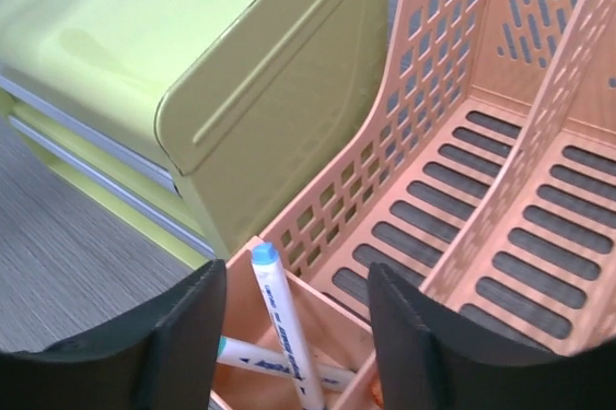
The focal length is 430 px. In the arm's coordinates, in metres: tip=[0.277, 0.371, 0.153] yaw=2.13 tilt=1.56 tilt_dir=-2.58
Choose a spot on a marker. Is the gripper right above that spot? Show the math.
Marker: at (270, 273)
Going straight down, the gripper lands at: (329, 387)
Error right in the image ≈ -0.012 m
Error up in the image ≈ 0.012 m
Image right, in the arm's axes = (cos(yaw), sin(yaw)) = (cos(2.13), sin(2.13)) = (-0.531, 0.848)
Image up, in the arm's axes = (-sin(yaw), cos(yaw)) = (-0.848, -0.531)
Move = error right * image right + error up * image up = -0.012 * (-0.531, 0.848) + 0.012 * (-0.848, -0.531) = (-0.004, -0.017) m
Target = tip + move = (0.277, 0.371) + (-0.004, -0.017) = (0.273, 0.354) m
Length of the move = sqrt((-0.004)^2 + (-0.017)^2) = 0.017 m
Lined up (within 0.02 m)? 0.017 < 0.02, so yes
